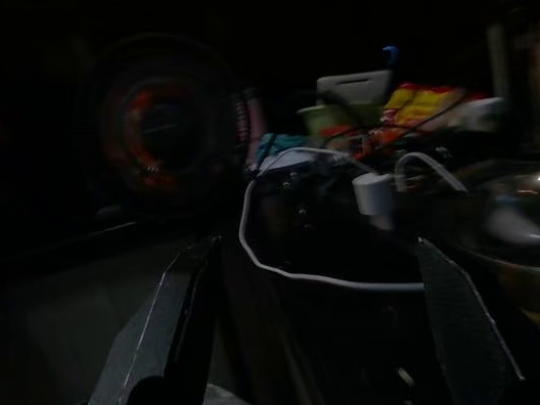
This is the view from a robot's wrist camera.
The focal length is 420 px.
* **pixel (109, 164) depth (from camera):** 80.8 cm.
* **pixel (124, 127) distance to camera:** 80.2 cm.
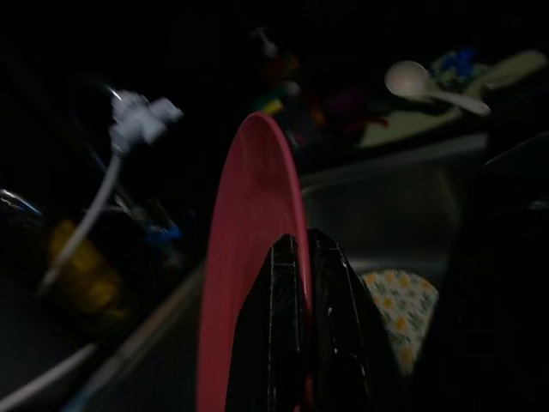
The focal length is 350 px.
* **pixel (251, 124) depth (from camera):** 18.0 cm.
* **the red plate near (250, 258) distance to camera:** 20.8 cm.
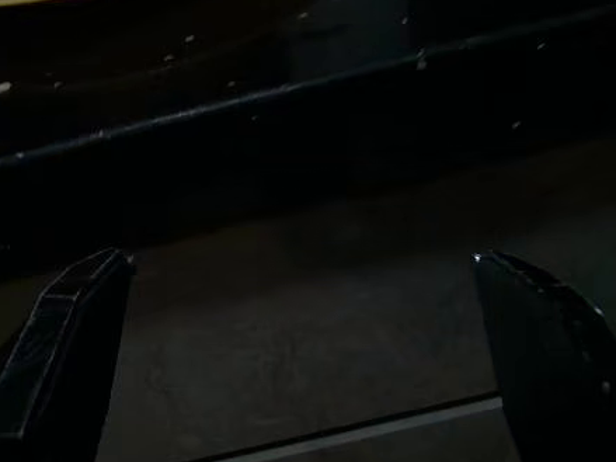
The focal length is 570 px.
* **pixel (524, 346) depth (from camera):** 9.4 cm.
* **pixel (91, 457) distance to camera:** 8.3 cm.
